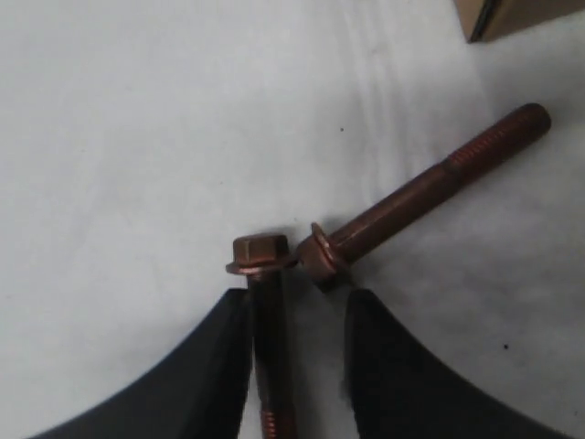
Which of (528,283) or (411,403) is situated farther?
(528,283)

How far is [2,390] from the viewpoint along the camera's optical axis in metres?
0.154

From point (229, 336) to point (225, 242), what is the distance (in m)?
0.053

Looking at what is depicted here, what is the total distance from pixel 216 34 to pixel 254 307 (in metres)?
0.086

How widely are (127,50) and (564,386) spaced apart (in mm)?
162

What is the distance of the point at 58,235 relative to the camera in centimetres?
15.2

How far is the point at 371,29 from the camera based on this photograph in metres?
0.133

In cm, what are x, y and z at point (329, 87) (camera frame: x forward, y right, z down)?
(13.5, 1.1, -3.4)

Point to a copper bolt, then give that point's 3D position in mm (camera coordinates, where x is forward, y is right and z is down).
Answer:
(271,339), at (124, -6, 38)

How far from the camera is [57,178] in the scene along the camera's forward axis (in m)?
0.153

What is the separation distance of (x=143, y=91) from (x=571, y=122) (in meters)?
0.127

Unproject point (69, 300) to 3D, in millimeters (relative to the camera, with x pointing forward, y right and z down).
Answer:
(151, -74, 33)

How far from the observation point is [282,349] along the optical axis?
4.93 inches

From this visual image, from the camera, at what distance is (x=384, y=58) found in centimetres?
13.2

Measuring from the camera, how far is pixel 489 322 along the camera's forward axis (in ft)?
0.404

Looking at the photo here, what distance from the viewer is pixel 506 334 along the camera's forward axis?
0.401 ft
